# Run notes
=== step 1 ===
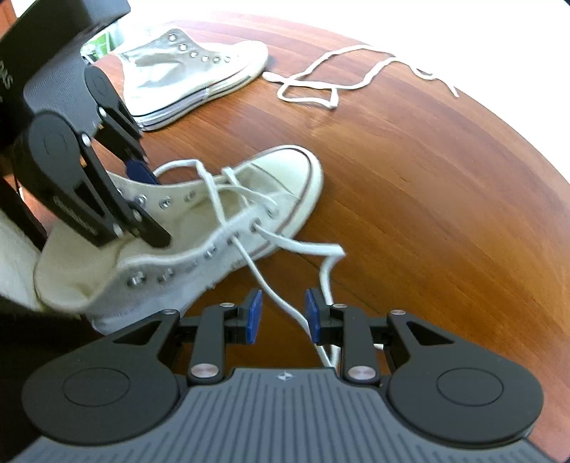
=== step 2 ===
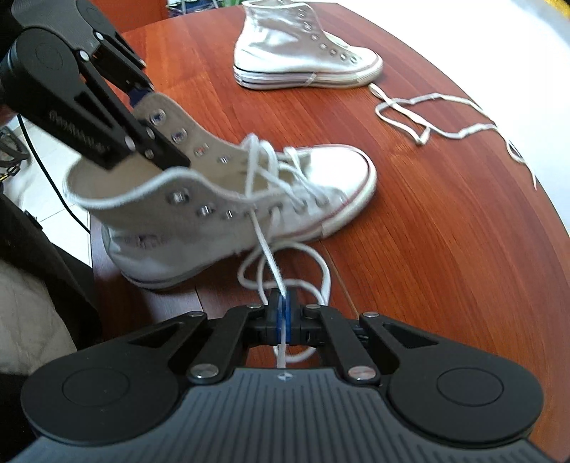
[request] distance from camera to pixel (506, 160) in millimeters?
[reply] That's 337 mm.
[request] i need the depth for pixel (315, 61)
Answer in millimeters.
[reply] Looks like 322 mm.
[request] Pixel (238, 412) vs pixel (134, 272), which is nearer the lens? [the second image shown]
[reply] Should be pixel (238, 412).
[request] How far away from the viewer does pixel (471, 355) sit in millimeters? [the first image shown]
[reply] It's about 53 mm away.
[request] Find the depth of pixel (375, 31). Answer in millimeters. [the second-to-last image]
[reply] Roughly 427 mm from the viewpoint.
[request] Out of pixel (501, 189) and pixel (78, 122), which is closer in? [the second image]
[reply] Pixel (78, 122) is closer to the camera.
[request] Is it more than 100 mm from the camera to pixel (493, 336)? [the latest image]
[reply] Yes.
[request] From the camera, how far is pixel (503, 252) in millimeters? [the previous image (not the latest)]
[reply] Roughly 241 mm.
